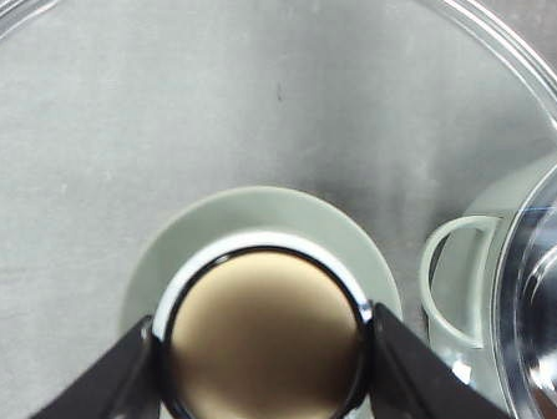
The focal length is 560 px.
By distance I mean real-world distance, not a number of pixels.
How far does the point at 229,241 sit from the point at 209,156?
358 millimetres

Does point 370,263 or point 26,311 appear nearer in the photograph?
point 370,263

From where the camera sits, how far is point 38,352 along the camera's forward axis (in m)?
0.440

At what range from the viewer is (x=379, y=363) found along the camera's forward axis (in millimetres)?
108

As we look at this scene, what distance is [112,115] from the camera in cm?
47.6

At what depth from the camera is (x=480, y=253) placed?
0.324m

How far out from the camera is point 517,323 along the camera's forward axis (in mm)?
304

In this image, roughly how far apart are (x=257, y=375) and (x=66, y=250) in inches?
14.97

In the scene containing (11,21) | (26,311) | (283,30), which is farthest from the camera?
(283,30)

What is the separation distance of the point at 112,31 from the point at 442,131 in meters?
0.297

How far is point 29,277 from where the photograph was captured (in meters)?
0.451

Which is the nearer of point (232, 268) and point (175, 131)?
point (232, 268)

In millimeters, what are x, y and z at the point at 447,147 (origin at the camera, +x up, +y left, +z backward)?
(51, -139, -465)

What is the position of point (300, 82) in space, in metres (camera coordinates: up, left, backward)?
(0.108, -0.019, -0.479)

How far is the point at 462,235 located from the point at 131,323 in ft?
0.831

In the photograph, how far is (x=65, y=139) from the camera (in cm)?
47.2

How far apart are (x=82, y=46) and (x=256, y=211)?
42.1 cm

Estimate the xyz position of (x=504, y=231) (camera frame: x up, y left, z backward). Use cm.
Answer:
(-1.2, -12.4, -31.5)

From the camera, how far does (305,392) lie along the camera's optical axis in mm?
112

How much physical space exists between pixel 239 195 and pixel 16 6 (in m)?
0.091

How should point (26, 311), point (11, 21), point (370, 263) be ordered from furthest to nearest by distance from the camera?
point (26, 311) > point (11, 21) > point (370, 263)

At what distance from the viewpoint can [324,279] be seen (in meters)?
0.114
